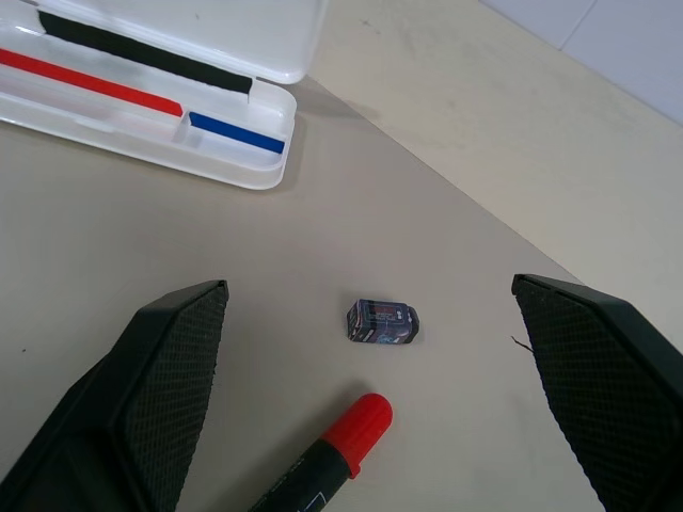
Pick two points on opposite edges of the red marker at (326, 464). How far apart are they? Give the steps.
True size ≈ 1.8 cm
Endpoints: (309, 447), (344, 482)
Size in pixels = √((344 - 309)² + (482 - 447)²) = 49 px
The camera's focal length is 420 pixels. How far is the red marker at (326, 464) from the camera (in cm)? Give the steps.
Depth = focal length · true size / size in pixels = 420 · 1.8 / 49 = 15.4 cm
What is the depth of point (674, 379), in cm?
5.9
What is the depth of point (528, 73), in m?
0.515
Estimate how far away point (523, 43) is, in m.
0.574
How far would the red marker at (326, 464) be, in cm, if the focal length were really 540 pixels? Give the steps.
Depth = focal length · true size / size in pixels = 540 · 1.8 / 49 = 19.8 cm
